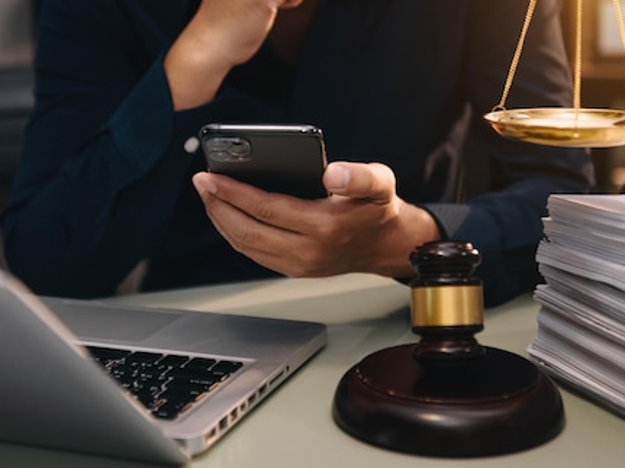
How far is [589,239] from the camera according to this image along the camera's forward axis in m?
0.68

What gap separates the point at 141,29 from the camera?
127cm

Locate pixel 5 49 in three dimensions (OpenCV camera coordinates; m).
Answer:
(-0.99, -0.60, 3.08)

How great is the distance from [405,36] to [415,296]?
0.71 metres

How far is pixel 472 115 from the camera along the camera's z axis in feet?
4.53

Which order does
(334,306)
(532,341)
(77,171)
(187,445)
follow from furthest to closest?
(77,171) > (334,306) > (532,341) > (187,445)

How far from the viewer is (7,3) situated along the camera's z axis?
3056mm

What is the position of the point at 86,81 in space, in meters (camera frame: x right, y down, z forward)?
(-0.30, -0.20, 1.28)

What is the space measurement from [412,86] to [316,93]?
0.13 m

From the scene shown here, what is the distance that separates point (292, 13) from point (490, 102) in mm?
295

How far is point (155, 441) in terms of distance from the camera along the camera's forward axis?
22.4 inches

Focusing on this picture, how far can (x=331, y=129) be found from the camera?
132 centimetres

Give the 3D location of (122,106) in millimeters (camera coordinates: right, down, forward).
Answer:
(-218, -147, 1094)

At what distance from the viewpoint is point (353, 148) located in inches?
52.1

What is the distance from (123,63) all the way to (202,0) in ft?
0.60

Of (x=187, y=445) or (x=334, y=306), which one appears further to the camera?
(x=334, y=306)

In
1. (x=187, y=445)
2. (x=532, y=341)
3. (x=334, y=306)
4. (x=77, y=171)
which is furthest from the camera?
(x=77, y=171)

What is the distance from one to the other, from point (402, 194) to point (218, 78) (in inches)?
14.8

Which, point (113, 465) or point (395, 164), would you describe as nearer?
point (113, 465)

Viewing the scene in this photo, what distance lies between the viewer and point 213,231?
4.43 feet

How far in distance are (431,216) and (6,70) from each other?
2.07 meters

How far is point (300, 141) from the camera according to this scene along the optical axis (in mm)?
726

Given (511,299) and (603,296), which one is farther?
(511,299)
